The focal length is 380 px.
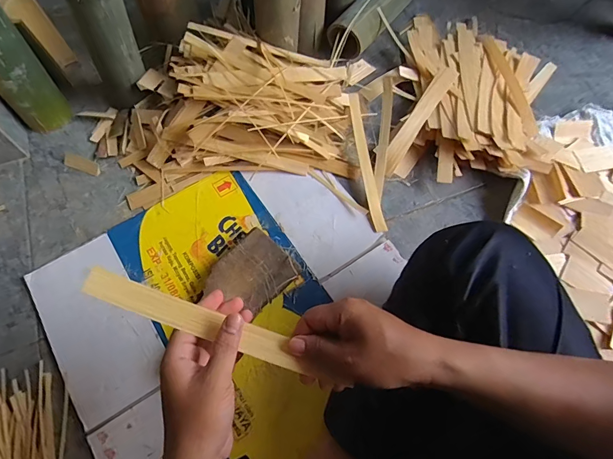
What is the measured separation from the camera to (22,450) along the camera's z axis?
48.3cm

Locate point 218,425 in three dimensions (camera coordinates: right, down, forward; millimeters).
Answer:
(-75, 167, 314)

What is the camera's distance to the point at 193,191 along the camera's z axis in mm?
667

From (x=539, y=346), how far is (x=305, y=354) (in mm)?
237

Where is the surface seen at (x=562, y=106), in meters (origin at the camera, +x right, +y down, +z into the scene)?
(0.532, -0.258, 0.833)

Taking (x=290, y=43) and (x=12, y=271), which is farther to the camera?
(x=290, y=43)

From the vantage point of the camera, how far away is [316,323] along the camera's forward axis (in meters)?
0.362

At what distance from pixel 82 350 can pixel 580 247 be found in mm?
812

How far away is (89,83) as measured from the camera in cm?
81.8

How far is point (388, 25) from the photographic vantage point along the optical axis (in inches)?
32.25

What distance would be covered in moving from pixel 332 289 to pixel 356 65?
506 millimetres

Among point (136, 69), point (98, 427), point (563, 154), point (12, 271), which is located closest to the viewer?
point (98, 427)

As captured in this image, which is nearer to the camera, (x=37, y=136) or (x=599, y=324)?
(x=599, y=324)

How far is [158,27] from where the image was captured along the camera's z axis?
70.0cm

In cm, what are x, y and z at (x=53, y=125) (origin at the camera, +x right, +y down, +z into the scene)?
(-50.6, -20.9, 71.3)

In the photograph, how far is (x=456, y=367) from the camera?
0.323 meters

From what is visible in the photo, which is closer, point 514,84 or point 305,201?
point 305,201

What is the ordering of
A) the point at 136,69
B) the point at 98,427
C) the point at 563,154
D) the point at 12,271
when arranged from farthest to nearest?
the point at 563,154 → the point at 136,69 → the point at 12,271 → the point at 98,427

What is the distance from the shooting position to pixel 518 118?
74.5 centimetres

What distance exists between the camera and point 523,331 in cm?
40.1

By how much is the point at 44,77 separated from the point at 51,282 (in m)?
0.390

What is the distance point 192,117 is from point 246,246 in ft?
0.870

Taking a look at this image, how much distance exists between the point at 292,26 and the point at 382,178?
32.4 cm
